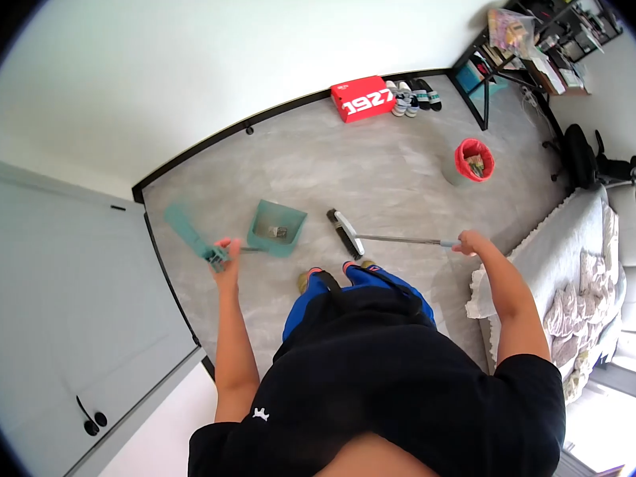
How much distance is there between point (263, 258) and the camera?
52.92 inches

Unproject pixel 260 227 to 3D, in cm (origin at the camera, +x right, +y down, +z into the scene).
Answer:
(-31.4, -6.4, 131.8)

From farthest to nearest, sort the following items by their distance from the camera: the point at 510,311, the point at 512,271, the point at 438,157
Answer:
1. the point at 438,157
2. the point at 512,271
3. the point at 510,311

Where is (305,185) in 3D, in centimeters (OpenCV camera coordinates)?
(-7.1, -29.2, 131.0)

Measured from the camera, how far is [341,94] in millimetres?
1250

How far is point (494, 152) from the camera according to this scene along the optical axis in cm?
142.6

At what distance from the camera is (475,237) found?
1.558 ft

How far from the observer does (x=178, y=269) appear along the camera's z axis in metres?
1.265

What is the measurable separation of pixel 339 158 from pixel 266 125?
48.8cm

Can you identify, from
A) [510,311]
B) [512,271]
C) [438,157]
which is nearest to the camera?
[510,311]

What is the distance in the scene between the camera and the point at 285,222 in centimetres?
131.1

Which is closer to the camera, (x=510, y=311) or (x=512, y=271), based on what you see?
(x=510, y=311)

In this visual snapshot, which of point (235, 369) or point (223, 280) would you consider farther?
point (223, 280)

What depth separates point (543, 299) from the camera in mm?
866

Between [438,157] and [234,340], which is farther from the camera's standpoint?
[438,157]

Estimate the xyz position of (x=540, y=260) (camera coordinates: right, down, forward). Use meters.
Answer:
(1.277, 0.114, 0.954)

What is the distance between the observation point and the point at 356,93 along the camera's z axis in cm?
124.5

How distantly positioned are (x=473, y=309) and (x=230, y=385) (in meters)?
1.268

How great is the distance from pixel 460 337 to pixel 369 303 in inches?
61.08

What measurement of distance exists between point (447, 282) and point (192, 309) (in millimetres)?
1599

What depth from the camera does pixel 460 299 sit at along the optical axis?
4.332 ft

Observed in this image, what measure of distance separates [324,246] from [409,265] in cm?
52.6

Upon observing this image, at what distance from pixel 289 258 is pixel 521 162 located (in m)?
2.026
